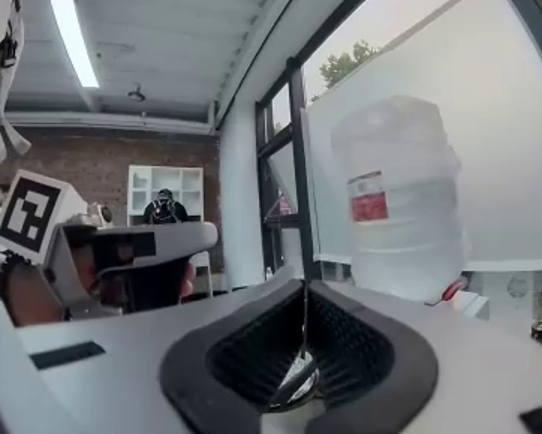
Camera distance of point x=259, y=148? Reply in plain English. Point x=259, y=148 sits about 2.61 m away.
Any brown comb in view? No.
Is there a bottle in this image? Yes.
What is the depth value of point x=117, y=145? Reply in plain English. Roughly 2.95 m from the viewpoint.
